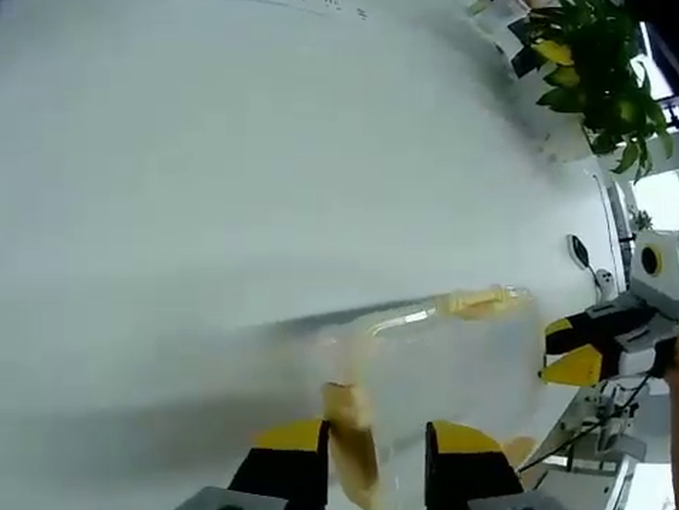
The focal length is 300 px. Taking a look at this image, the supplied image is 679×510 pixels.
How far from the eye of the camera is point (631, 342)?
13.4 centimetres

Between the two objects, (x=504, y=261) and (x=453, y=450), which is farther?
(x=504, y=261)

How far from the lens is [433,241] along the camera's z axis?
0.24 metres

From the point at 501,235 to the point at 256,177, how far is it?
260 mm

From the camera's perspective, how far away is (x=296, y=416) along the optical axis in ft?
0.52

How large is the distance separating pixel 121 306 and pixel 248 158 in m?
0.11

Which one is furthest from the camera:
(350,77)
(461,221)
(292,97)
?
(461,221)

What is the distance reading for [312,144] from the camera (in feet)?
0.66

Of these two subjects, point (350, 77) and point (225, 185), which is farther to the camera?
point (350, 77)

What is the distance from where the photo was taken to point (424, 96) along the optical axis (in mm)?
282

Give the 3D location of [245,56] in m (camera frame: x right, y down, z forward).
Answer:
(-0.078, -0.155, 0.189)

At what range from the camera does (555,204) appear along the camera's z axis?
426 millimetres

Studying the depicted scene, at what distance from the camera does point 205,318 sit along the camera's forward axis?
0.484 ft

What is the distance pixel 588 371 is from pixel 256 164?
0.26 metres

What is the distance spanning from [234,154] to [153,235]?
69mm

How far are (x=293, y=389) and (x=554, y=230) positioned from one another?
1.496 ft

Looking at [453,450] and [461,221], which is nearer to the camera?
[453,450]

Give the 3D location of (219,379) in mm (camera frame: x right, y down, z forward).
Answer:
(-66, 64, 143)

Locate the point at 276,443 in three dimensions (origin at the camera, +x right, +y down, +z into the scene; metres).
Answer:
(-0.023, 0.061, 0.083)

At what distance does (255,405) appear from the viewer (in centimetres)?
14.8

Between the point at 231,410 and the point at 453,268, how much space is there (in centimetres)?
20.4

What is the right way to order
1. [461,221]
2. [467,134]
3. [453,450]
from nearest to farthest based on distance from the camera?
[453,450] → [461,221] → [467,134]

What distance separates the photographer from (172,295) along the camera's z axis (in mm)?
141
